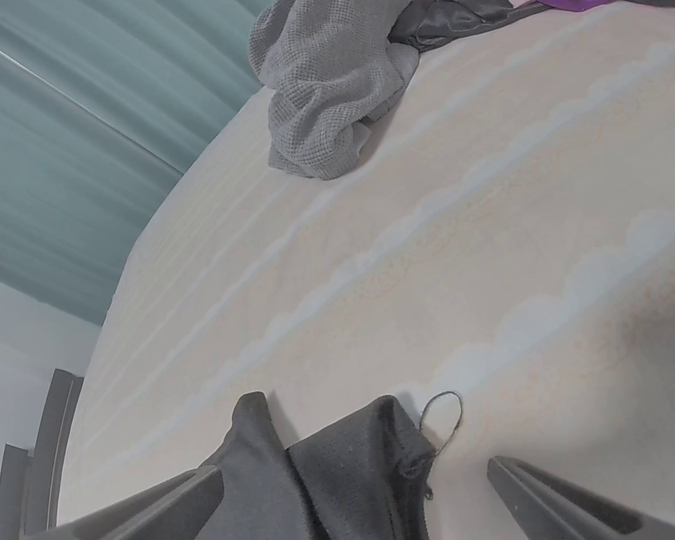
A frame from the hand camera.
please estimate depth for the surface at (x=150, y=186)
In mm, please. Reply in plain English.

That's 1511 millimeters.

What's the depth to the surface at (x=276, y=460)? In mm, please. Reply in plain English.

I'd estimate 110 millimeters.

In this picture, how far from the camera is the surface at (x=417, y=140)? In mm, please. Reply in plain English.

Its depth is about 185 millimeters.

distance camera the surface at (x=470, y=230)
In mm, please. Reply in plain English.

I'd estimate 124 millimeters.

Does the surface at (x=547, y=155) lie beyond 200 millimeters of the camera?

no

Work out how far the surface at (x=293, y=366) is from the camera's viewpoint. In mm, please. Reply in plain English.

It's 151 millimeters away.

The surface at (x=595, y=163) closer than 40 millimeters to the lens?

no

